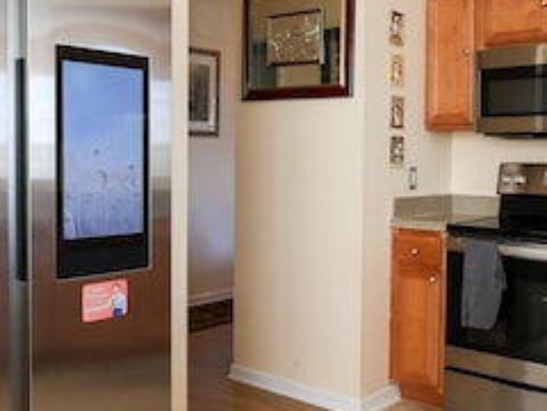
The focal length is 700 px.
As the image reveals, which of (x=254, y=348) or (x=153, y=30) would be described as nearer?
(x=153, y=30)

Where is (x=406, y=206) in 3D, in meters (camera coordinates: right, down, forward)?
(0.71, 0.00, 3.68)

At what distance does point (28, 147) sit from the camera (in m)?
1.84

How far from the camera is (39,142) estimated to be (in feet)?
6.08

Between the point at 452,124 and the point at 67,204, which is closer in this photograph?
the point at 67,204

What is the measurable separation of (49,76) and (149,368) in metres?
0.92

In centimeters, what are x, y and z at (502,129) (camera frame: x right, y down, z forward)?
(114, -38, 343)

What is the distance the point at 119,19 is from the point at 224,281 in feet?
13.6

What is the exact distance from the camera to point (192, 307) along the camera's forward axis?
569 centimetres

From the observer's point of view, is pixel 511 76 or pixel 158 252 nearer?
pixel 158 252

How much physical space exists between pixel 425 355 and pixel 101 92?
222cm

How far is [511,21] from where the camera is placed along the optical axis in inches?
134

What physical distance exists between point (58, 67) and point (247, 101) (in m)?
2.02

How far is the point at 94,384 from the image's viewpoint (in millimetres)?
2040

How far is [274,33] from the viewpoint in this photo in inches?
145

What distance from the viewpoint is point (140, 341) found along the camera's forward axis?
2.14 m

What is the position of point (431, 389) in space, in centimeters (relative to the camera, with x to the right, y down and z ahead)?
(79, 91, 348)

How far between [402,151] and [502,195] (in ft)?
1.98

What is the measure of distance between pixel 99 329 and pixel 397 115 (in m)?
2.08

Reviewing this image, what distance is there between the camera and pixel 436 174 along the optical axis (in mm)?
3883

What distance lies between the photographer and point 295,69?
360 centimetres
